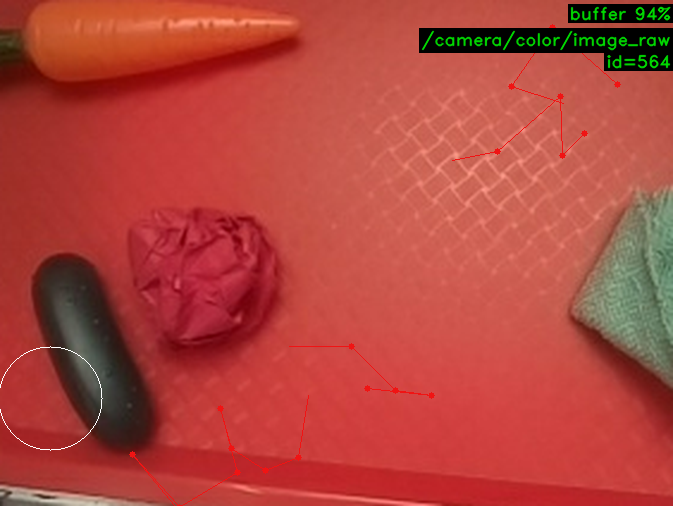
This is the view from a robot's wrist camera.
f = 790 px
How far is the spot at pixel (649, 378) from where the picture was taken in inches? 10.6 inches.
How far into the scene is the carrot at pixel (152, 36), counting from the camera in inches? 11.4 inches.
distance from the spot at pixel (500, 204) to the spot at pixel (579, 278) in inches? 1.5 inches.
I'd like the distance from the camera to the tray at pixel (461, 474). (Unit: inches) 10.7 inches.
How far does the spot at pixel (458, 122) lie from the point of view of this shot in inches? 11.5 inches.
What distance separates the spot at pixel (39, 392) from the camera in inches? 11.7 inches.
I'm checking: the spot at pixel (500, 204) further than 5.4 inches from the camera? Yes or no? Yes.
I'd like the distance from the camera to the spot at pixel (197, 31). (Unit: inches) 11.4 inches.
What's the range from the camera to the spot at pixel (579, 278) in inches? 10.9 inches.
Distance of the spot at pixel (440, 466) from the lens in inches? 10.8 inches.
